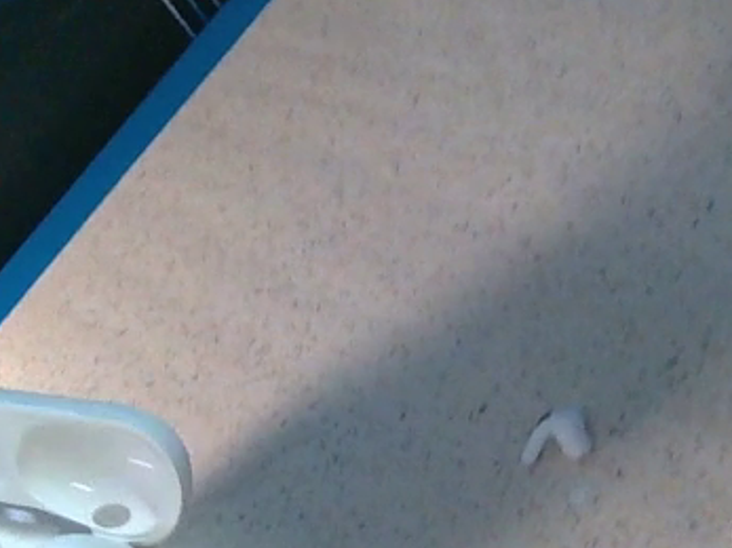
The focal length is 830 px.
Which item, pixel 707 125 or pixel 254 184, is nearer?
pixel 707 125

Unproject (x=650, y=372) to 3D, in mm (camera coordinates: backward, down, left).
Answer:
(-353, 43, -122)

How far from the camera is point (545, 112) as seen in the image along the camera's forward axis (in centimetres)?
47.7

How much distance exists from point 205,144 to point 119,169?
104 mm

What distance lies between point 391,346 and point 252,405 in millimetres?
86

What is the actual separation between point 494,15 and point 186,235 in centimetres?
24.9

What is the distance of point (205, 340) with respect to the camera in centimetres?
50.0

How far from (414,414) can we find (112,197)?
35.9 centimetres

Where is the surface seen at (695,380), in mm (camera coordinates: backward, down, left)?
(-341, 45, -137)

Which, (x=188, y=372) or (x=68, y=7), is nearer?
(x=188, y=372)

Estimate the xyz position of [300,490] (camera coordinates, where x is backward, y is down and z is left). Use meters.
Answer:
(-0.402, 0.108, 0.032)

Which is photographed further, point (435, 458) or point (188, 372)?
point (188, 372)

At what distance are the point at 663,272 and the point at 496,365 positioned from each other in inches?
3.41

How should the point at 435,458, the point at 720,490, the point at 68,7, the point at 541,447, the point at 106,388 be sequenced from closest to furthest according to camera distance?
the point at 720,490
the point at 541,447
the point at 435,458
the point at 106,388
the point at 68,7

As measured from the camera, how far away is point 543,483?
34.5 cm

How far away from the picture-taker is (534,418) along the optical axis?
36.6 centimetres

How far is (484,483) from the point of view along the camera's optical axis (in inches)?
14.10

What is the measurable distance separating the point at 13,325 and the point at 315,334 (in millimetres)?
280

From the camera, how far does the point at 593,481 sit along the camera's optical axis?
33.6 centimetres

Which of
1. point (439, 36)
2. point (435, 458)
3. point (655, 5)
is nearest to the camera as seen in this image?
point (435, 458)

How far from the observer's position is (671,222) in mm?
393

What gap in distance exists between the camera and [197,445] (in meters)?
0.452

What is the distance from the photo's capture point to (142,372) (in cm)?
51.2
